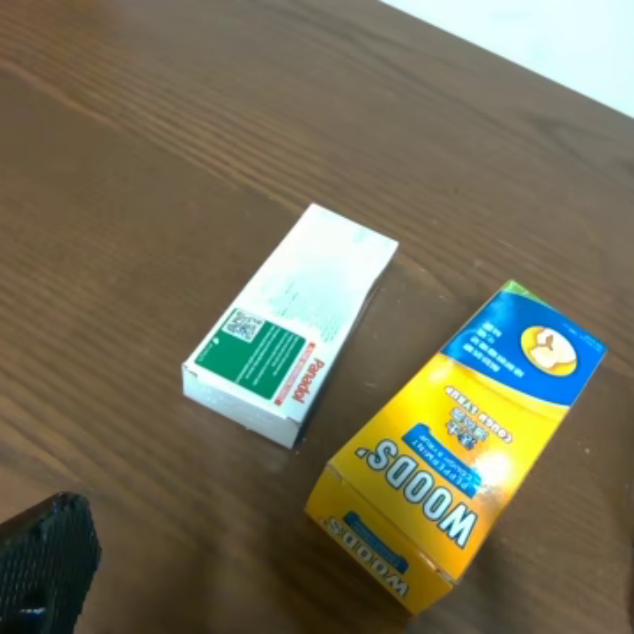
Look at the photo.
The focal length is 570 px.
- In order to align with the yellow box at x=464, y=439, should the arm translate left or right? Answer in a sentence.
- To line up with the yellow box at x=464, y=439, the gripper must shift right.
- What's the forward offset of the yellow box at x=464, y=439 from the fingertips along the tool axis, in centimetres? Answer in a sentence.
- The gripper's remaining advance to be level with the yellow box at x=464, y=439 is 10.0 centimetres.
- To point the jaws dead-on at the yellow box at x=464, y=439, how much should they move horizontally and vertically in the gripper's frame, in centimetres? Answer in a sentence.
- Aligning the claw with the yellow box at x=464, y=439 in the gripper's frame takes 4.1 centimetres right and 6.1 centimetres down.
